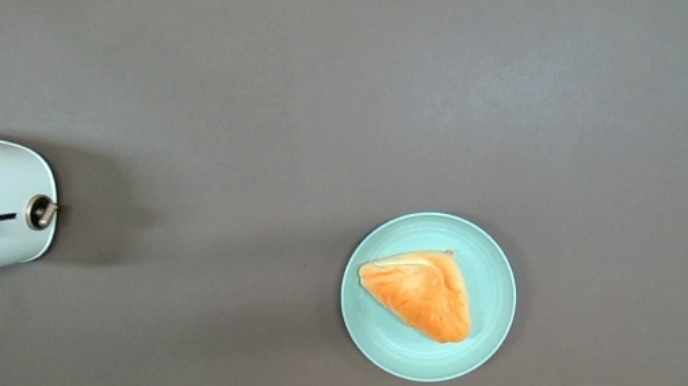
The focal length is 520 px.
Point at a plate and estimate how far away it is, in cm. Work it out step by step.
Pixel: (402, 351)
Endpoints: (341, 297), (515, 297)
Apparent span = 515 - 341 = 174 px
True span ≈ 19.9 cm
Distance from the camera = focal length × true span / apparent span = 520 × 19.9 / 174 = 59.5 cm
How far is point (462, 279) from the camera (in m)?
0.595
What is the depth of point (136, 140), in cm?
59.1
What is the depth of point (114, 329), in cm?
62.5
